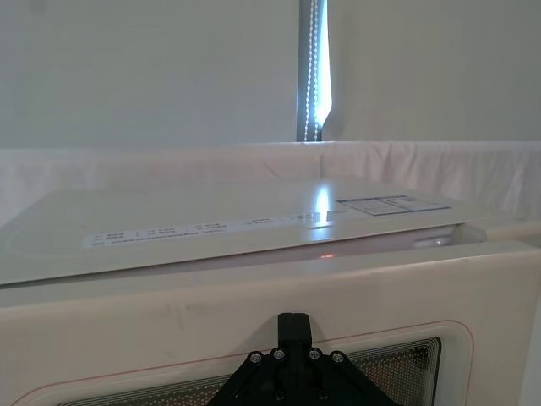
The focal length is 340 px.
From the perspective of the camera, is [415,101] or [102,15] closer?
[102,15]

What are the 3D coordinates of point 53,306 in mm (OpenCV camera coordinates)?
(-105, 50, 159)

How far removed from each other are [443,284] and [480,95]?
910 millimetres

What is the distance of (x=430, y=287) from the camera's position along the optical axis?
0.638 ft

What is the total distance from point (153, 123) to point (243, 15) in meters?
0.30

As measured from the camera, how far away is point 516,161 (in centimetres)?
74.8

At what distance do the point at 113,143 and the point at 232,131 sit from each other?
249mm

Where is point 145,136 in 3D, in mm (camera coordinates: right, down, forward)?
(-265, -138, 697)

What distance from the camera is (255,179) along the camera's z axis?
1.724 feet

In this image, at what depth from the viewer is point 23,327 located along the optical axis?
0.512 ft

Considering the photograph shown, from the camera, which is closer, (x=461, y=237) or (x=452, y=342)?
(x=452, y=342)

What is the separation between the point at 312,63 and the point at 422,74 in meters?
0.30

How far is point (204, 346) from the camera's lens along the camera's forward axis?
0.564ft

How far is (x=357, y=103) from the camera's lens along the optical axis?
0.82m

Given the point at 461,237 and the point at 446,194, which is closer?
the point at 461,237

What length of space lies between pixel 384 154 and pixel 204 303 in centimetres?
52.4

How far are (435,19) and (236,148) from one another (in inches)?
25.87

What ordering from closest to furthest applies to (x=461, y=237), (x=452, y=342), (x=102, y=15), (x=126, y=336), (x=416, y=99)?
1. (x=126, y=336)
2. (x=452, y=342)
3. (x=461, y=237)
4. (x=102, y=15)
5. (x=416, y=99)

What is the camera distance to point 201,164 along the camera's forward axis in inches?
19.32

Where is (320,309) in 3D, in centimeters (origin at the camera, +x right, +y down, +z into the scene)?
(2.6, 5.8, 18.1)

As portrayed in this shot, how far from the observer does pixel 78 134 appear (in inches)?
25.80

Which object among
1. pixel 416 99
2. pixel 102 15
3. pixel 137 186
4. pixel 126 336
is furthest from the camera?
pixel 416 99

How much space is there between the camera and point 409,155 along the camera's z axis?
2.092 ft
